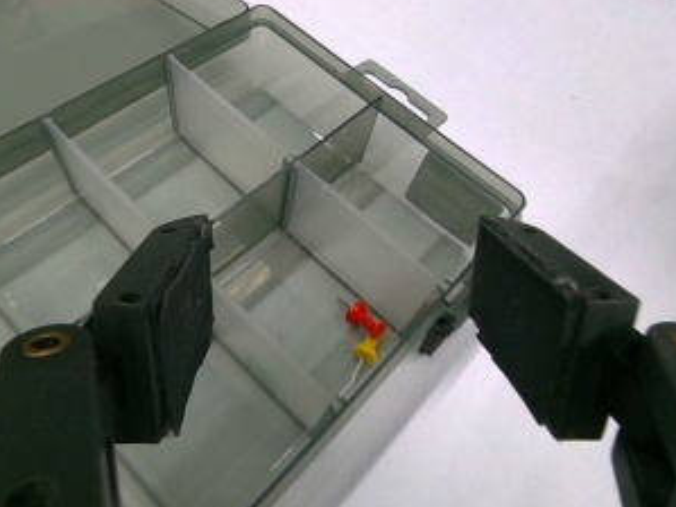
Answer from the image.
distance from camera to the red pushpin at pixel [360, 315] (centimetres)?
17.9

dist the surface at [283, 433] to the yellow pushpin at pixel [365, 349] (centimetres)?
3.9

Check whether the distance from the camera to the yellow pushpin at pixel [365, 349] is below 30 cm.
Yes.

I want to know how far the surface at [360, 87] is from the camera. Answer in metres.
0.190

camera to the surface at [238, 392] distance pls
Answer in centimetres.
16.0

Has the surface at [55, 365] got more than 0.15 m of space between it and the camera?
No.

